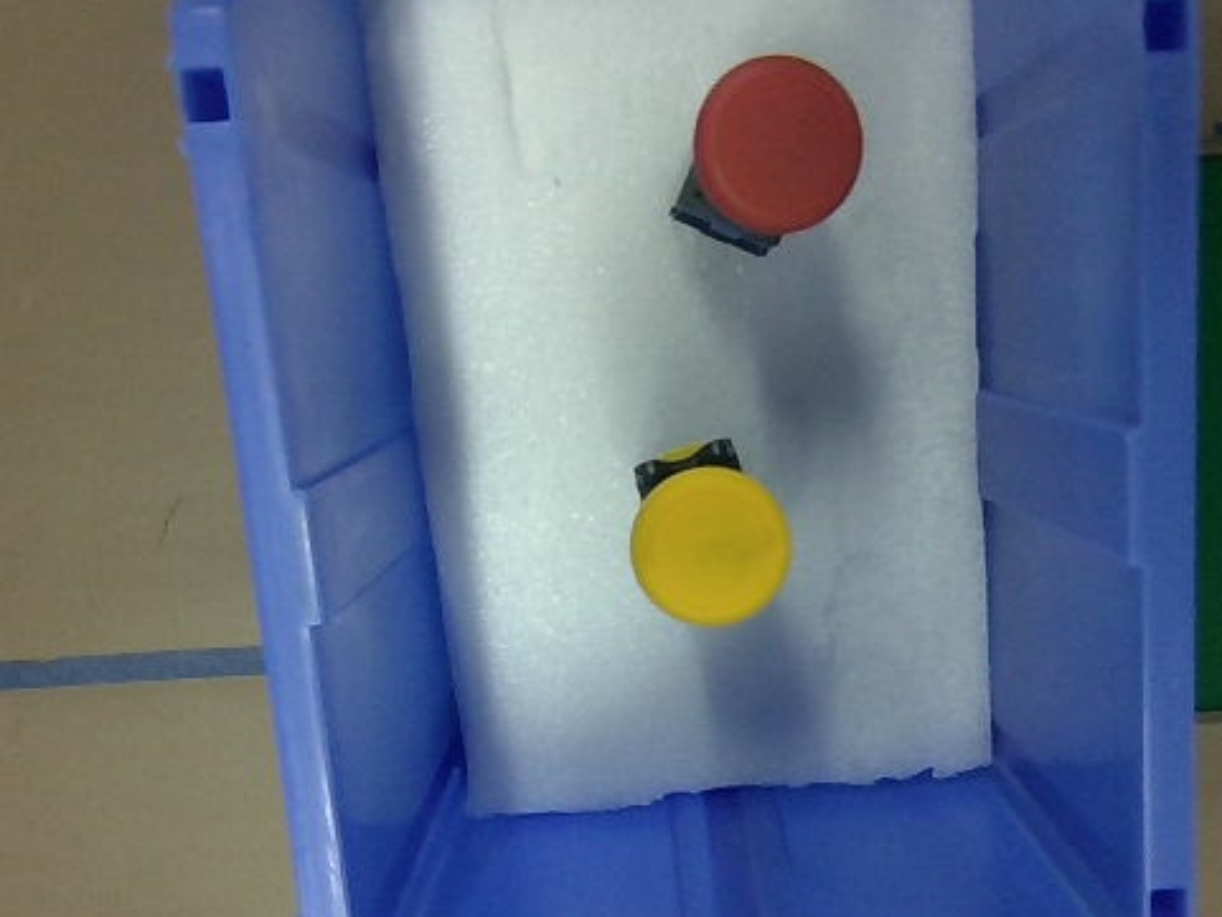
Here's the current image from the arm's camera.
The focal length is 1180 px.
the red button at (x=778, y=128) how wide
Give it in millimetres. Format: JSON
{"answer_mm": 38}
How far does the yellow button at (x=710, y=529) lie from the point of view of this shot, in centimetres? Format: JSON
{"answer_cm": 27.8}
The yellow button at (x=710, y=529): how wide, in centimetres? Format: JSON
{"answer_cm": 3.8}
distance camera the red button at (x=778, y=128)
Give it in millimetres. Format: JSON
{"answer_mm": 263}
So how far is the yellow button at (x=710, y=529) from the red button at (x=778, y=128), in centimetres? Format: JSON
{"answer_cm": 9.2}
